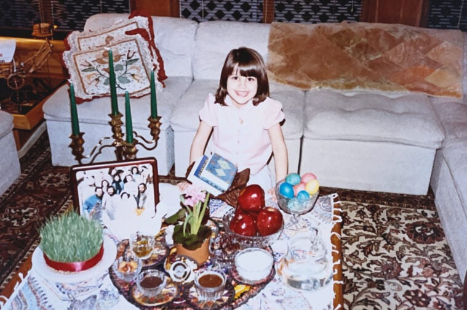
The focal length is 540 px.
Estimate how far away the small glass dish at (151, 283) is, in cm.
164.2
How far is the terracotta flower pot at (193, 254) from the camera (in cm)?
175.5
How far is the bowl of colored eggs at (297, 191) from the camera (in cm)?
196.4
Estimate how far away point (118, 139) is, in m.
1.739
